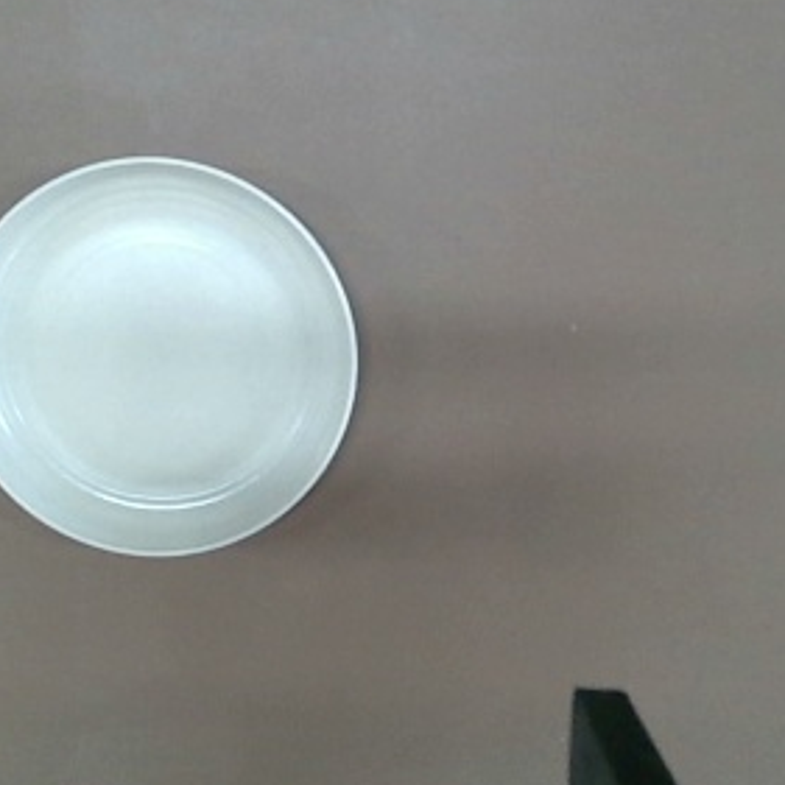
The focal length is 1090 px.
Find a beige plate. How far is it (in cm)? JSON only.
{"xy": [155, 356], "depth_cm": 54.5}
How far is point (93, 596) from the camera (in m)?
0.571
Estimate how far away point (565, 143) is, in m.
0.533
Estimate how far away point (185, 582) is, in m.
0.569
